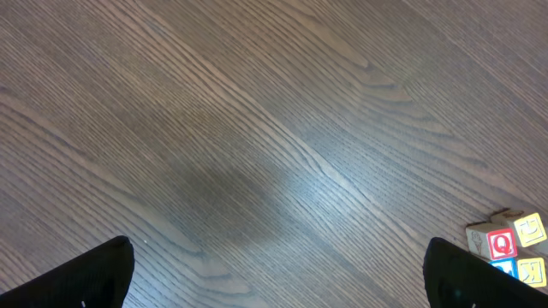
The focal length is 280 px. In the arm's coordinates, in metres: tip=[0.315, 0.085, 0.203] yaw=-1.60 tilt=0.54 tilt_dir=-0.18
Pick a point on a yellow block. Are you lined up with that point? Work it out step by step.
Yellow block: pixel (532, 270)
Going straight down, the gripper lands at: (256, 200)
Error right in the image: about 0.293 m
Error up in the image: about -0.071 m
Image right, in the arm's axes = (cos(yaw), sin(yaw)) = (cos(-1.60), sin(-1.60)) = (-0.029, -1.000)
Image up, in the arm's axes = (-sin(yaw), cos(yaw)) = (1.000, -0.029)
Move = error right * image right + error up * image up = 0.293 * (-0.029, -1.000) + (-0.071) * (1.000, -0.029) = (-0.079, -0.291) m
Goal = tip + move = (0.315, 0.085) + (-0.079, -0.291) = (0.236, -0.206) m
Distance to move = sqrt((-0.079)^2 + (-0.291)^2) = 0.302 m
Lined up (within 0.02 m)? 0.302 >= 0.02, so no
